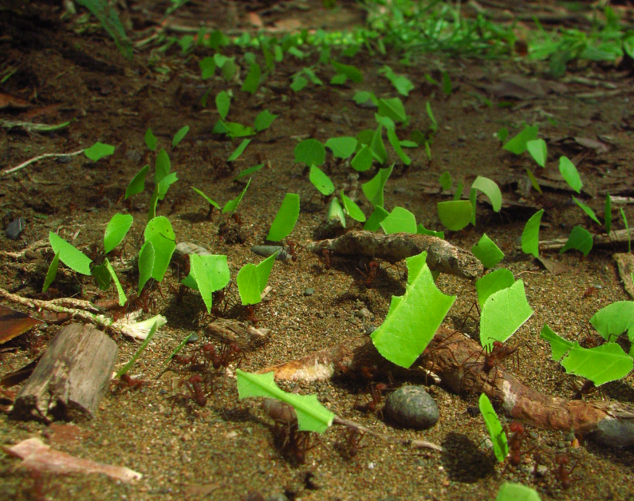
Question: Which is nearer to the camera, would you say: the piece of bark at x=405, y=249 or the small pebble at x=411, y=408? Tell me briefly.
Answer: The small pebble sits closer.

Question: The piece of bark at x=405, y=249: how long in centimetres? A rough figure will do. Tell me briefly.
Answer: Around 4 cm, longest side.

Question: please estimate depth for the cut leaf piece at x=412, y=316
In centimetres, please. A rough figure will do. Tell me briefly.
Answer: That's 16 cm.

